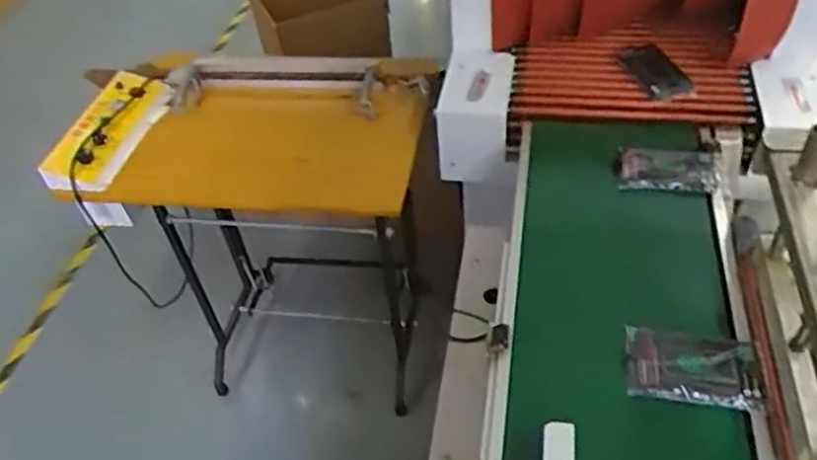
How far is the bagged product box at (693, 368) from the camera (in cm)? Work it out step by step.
Opposite edges: (623, 360), (758, 378)
Physical span ≈ 16.1 cm
Span in the image = √((758 - 623)² + (378 - 360)²) = 136 px
Focal length ≈ 680 px
Depth = focal length × physical span / span in the image = 680 × 16.1 / 136 = 80.5 cm
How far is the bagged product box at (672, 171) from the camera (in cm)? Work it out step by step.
Opposite edges: (613, 168), (718, 173)
Physical span ≈ 16.1 cm
Span in the image = √((718 - 613)² + (173 - 168)²) = 105 px
Depth = focal length × physical span / span in the image = 680 × 16.1 / 105 = 104.3 cm
